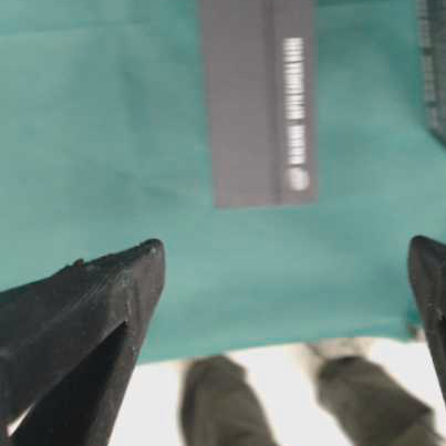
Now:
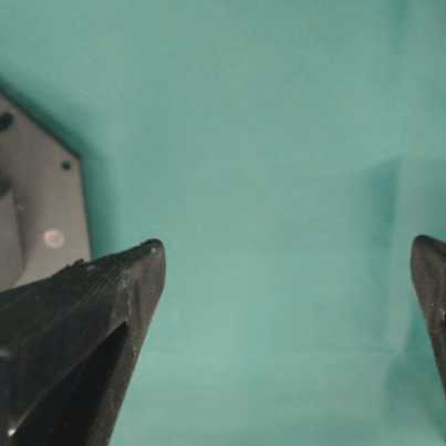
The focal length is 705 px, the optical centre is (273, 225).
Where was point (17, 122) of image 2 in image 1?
out of view
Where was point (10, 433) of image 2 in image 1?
on the gripper
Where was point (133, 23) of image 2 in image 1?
out of view
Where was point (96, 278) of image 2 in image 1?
on the gripper
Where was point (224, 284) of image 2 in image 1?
out of view
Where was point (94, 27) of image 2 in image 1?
out of view
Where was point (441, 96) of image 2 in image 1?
out of view
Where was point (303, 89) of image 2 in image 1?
out of view
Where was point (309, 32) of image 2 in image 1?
out of view
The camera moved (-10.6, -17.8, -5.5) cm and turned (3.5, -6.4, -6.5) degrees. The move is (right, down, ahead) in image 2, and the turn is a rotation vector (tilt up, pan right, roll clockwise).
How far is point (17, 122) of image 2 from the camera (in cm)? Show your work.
Same point in image 1: out of view, so can't triangulate
Estimated depth: about 39.4 cm
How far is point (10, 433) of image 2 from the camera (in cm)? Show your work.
Same point in image 1: it moves with the camera, so can't triangulate
Estimated depth: about 9.4 cm
